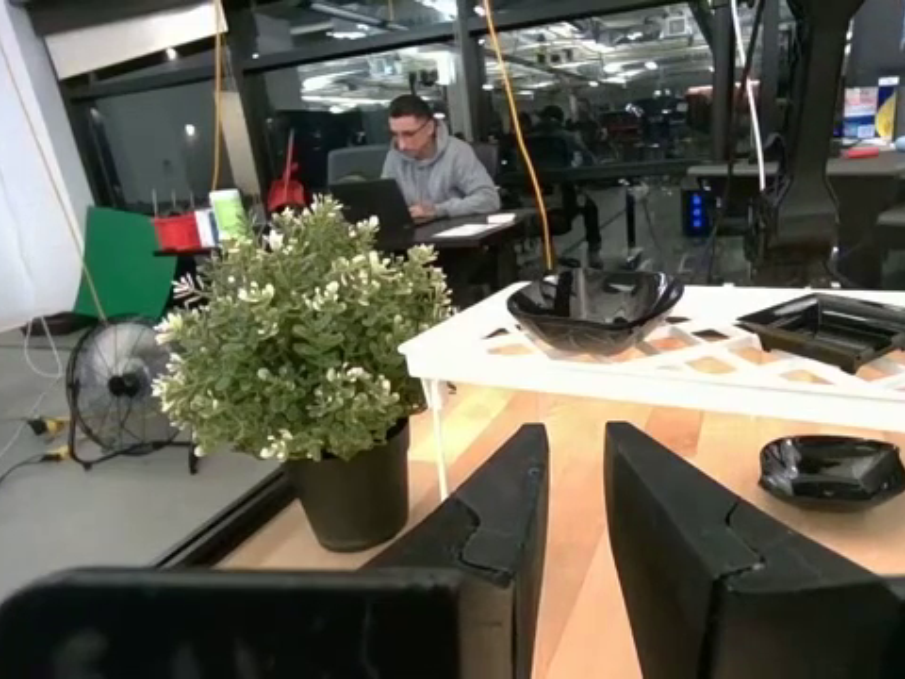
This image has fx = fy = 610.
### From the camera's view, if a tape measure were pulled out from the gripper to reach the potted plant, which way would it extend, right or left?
Left.

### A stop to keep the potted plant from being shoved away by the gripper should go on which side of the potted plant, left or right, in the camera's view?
Left.

